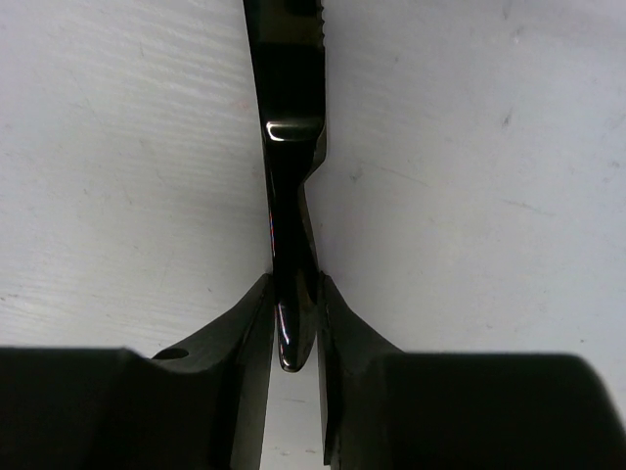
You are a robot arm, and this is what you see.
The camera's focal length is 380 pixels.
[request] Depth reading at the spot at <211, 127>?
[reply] 11.4 cm
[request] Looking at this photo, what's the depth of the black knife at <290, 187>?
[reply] 11.9 cm
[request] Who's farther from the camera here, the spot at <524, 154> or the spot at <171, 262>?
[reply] the spot at <171, 262>
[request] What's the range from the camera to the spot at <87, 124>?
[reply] 11.3 cm
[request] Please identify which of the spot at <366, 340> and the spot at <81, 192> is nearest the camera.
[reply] the spot at <366, 340>
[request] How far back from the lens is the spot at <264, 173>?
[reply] 12.2 cm
